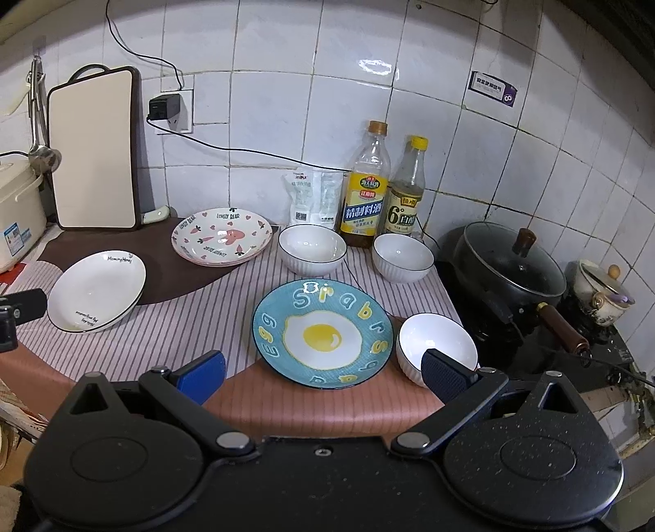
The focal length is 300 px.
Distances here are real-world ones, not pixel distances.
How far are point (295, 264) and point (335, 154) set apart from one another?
257 millimetres

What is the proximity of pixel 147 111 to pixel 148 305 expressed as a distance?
40.5 centimetres

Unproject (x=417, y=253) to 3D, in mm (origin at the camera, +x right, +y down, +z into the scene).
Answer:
(191, -57, 584)

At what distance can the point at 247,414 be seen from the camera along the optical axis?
13.24 inches

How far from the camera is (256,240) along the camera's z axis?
0.599 metres

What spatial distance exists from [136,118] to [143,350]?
0.461 m

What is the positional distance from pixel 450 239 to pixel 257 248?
1.557 ft

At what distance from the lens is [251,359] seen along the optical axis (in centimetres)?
39.8

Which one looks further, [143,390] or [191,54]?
[191,54]

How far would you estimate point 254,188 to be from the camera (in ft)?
2.036

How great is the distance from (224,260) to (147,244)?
0.614 ft

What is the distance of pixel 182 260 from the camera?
0.532 m

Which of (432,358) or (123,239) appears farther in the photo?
(123,239)

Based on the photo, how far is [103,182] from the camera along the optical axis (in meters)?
0.517

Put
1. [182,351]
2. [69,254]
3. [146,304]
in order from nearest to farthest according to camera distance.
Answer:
[182,351], [146,304], [69,254]

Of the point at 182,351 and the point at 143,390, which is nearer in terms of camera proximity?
the point at 143,390

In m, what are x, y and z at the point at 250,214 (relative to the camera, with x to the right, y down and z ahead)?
(-0.155, -0.145, 0.633)

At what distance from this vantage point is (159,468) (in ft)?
0.140

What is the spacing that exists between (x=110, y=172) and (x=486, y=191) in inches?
34.12

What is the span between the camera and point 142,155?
1.786ft

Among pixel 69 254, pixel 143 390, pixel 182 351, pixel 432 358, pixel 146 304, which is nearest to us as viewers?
pixel 143 390

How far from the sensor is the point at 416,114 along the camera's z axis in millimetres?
524

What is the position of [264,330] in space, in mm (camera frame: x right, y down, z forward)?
(-81, 68, 417)
